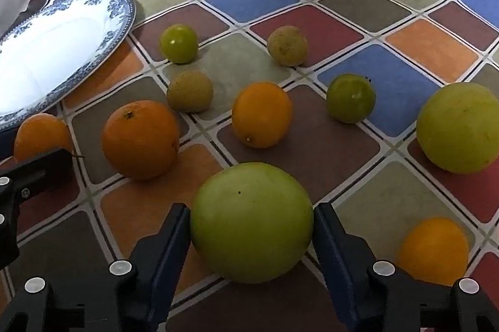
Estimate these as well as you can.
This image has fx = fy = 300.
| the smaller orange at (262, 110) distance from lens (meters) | 0.148 |
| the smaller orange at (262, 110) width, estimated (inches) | 1.2 |
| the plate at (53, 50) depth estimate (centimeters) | 24.7 |
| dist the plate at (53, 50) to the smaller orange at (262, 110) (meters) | 0.233 |
